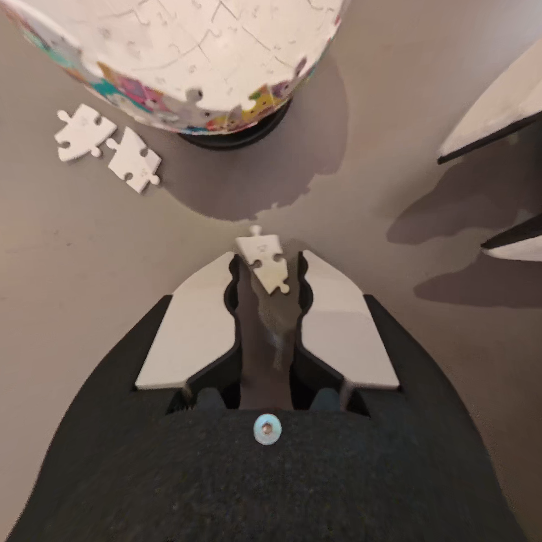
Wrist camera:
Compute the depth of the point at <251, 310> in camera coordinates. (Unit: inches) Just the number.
5.8

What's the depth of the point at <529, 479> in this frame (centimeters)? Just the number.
14.6

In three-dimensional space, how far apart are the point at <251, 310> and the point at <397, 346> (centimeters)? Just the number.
9.2

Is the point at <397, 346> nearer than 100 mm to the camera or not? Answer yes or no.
Yes

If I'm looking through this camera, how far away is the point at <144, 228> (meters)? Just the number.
0.146

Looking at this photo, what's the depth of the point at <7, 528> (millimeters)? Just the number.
151

